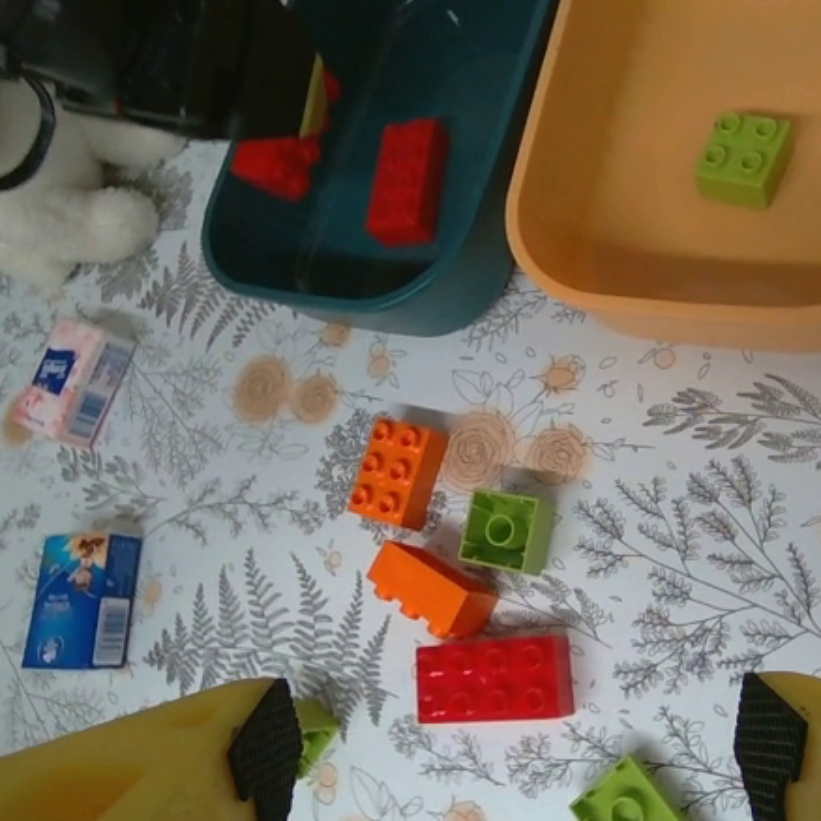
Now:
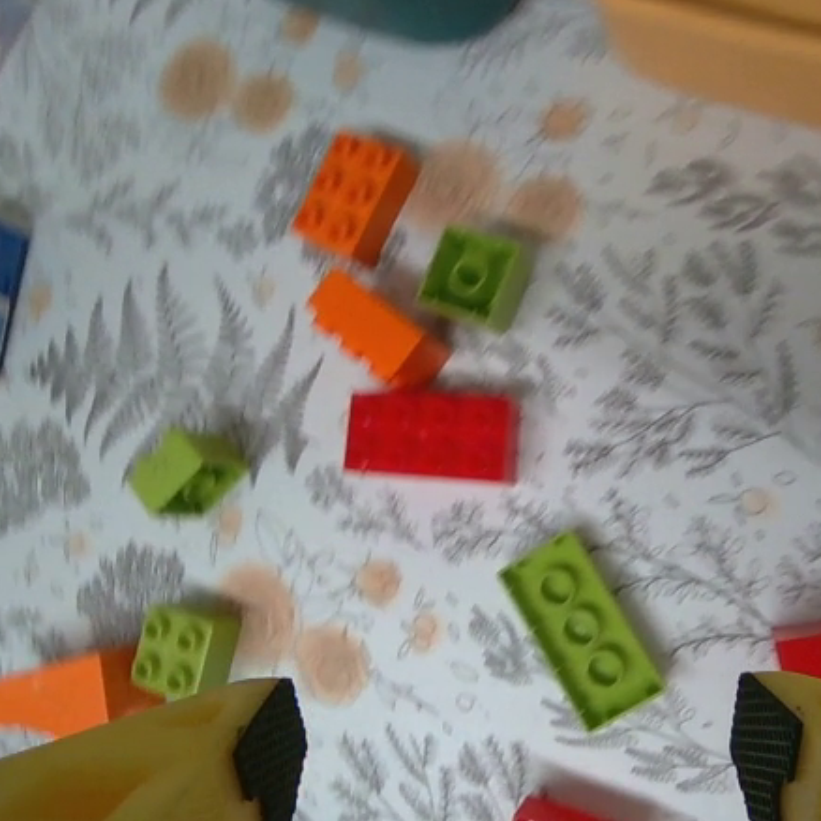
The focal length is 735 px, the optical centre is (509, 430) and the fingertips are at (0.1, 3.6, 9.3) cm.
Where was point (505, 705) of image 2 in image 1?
out of view
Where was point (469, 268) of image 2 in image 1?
[500, 522]
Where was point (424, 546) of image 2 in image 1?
[502, 783]
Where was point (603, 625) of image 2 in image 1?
out of view
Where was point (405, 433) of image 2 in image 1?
[467, 681]
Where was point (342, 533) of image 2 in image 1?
[427, 779]
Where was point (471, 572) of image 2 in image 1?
[548, 805]
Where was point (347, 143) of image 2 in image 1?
[384, 429]
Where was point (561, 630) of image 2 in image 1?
out of view
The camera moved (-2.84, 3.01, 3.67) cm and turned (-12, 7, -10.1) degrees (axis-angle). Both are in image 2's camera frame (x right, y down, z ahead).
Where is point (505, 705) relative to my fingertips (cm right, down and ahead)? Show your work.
In image 1: out of view, so can't triangulate
Depth by eye ≈ 27.0 cm
Right of the camera = (x - centre x) * depth / focal length = (505 - 509) * 27.0 / 735 = -0.1 cm
Down from the camera = (y - centre y) * depth / focal length = (705 - 430) * 27.0 / 735 = 10.1 cm
Offset = (right, down, depth) - fingertips = (-0.1, 10.1, 27.0) - (0.1, 3.6, 9.3) = (-0.2, 6.5, 17.7) cm
If I closed now, would that point be between the fingertips? no
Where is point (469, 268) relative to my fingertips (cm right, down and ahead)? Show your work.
In image 1: (500, 522)
Lens distortion: small
Corrected for the turn = (500, 522) rotated by (12, -7, 10.1) degrees = (407, 357)
Disparity in y = 357 - 268 = 89 px
Pixels from centre = 357 - 430 = -73 px
Depth = (focal length * move down - pixels from centre * move ahead) / disparity = (735 * 3.01 - (-73) * 3.67) / 89 = (2212.35 - (-267.91)) / 89 = 2480.26 / 89 = 27.9 cm
Right of the camera = (x - centre x) * depth / focal length = (469 - 509) * 27.9 / 735 = -1.5 cm
Down from the camera = (y - centre y) * depth / focal length = (268 - 430) * 27.9 / 735 = -6.1 cm
Offset = (right, down, depth) - fingertips = (-1.5, -6.1, 27.9) - (0.1, 3.6, 9.3) = (-1.6, -9.7, 18.6) cm
If I closed now, would that point be between the fingertips? no
